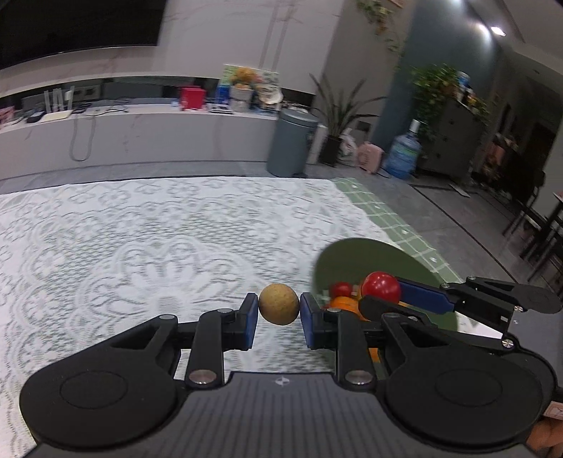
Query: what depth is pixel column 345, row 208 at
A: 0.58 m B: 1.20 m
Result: A: 0.58 m
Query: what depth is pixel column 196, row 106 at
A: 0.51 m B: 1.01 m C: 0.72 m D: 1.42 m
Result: D: 1.42 m
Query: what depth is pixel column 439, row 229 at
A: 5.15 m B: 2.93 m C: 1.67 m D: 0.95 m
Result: C: 1.67 m
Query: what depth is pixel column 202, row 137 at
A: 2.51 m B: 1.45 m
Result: B: 1.45 m
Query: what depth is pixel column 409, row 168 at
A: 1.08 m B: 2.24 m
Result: B: 2.24 m
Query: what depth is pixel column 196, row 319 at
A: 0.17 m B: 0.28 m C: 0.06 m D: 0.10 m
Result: B: 0.28 m
